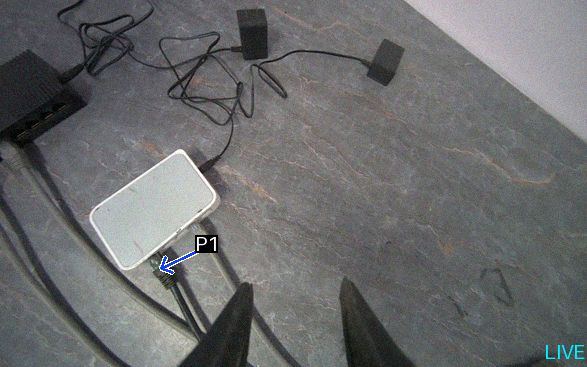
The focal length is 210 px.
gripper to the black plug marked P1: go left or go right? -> That's left.
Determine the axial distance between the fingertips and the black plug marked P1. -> Still 3.2 inches.
